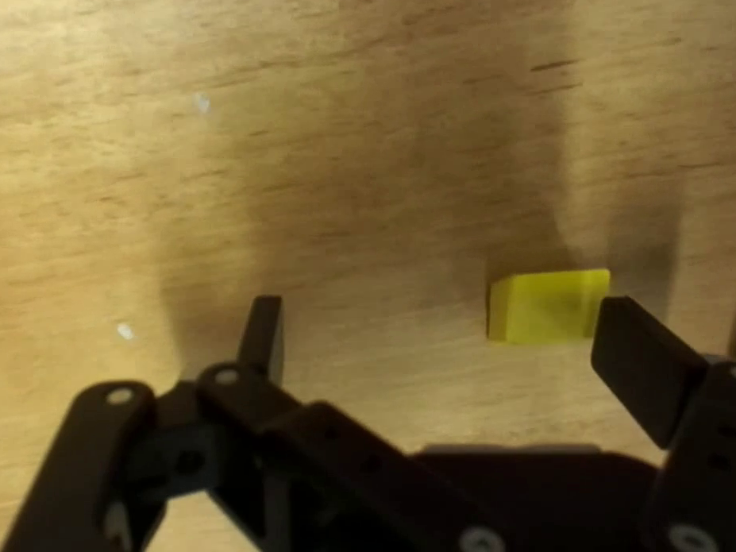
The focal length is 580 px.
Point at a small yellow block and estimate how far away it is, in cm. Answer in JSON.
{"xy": [545, 304], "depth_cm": 15.8}
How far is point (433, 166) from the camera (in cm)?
16.2
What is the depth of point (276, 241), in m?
0.168
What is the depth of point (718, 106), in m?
0.159
